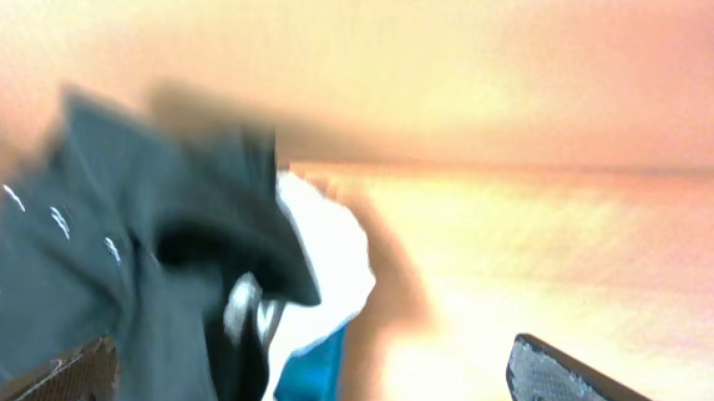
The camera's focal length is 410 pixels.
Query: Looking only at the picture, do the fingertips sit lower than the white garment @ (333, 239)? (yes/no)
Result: Yes.
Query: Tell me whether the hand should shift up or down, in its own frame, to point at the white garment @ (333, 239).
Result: Go down.
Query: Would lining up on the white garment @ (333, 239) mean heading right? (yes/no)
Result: Yes.
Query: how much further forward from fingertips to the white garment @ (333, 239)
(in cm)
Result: About 18.1 centimeters along the axis.
